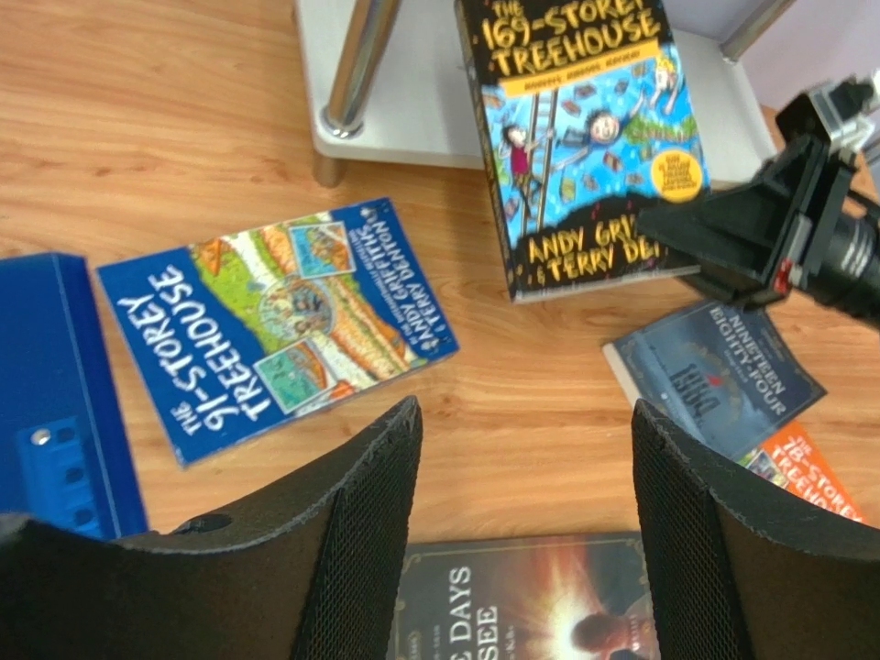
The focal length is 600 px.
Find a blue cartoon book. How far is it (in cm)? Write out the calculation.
Position in the image: (278, 314)
Edge pixels: (138, 368), (414, 254)
Span in pixels = sqrt((414 - 138)**2 + (368 - 254)**2) = 299 px
Real span ~ 19.5 cm
Depth = focal length * real span / span in pixels = 600 * 19.5 / 299 = 39.1 cm
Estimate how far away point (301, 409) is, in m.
0.382
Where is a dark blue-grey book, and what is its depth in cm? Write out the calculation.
Position in the image: (706, 363)
Edge pixels: (667, 317), (763, 441)
Span in pixels = sqrt((763 - 667)**2 + (441 - 317)**2) = 157 px
Real span ~ 14.5 cm
Depth = focal length * real span / span in pixels = 600 * 14.5 / 157 = 55.4 cm
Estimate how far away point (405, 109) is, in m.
0.452
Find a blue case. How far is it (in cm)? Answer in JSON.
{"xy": [33, 459], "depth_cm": 32.3}
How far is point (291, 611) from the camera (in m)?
0.068
